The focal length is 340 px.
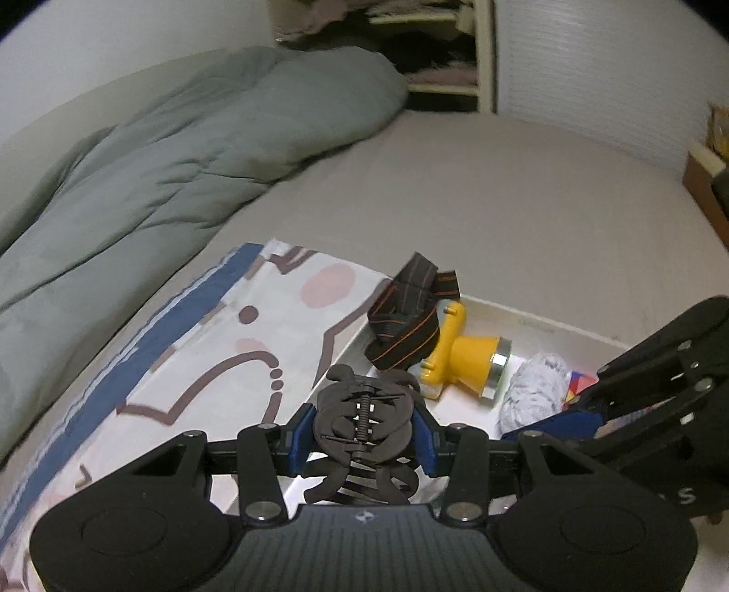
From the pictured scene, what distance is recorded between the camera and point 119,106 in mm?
598

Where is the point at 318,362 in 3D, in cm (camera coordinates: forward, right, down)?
(31.9, -4.2, 2.9)

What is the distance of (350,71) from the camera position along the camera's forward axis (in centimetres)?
75.9

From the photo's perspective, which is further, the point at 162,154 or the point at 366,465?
the point at 162,154

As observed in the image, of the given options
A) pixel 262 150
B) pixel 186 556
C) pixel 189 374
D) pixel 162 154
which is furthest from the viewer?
pixel 262 150

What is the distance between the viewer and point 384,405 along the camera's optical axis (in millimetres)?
142

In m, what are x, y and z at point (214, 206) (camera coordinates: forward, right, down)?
(0.519, -0.256, -0.218)

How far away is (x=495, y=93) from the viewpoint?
2.619ft

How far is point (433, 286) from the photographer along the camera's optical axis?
26.8 cm

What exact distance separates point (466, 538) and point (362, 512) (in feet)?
0.071

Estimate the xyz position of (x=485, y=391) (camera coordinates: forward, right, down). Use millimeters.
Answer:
(240, 91, 44)

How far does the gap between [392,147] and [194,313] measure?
1.997 feet

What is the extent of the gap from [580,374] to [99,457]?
438mm

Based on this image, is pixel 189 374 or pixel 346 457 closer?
pixel 346 457

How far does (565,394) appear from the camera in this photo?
8.82 inches

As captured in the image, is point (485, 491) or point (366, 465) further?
point (366, 465)

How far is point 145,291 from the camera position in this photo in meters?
0.426

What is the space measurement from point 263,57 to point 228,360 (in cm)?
101.0

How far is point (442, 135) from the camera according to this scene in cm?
76.2

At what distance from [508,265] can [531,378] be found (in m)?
0.215

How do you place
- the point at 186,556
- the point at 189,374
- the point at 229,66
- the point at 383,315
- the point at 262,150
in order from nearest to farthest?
the point at 186,556 < the point at 383,315 < the point at 189,374 < the point at 262,150 < the point at 229,66

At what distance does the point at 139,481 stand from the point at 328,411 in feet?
0.289

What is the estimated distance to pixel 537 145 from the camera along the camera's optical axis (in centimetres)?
69.9
